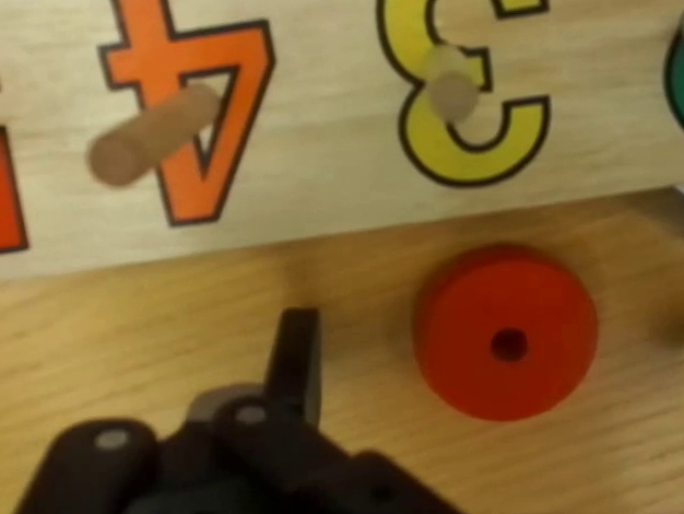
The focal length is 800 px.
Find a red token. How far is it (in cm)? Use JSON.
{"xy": [507, 313], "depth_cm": 15.6}
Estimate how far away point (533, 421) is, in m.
0.175
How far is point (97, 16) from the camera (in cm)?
12.8
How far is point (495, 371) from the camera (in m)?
0.160
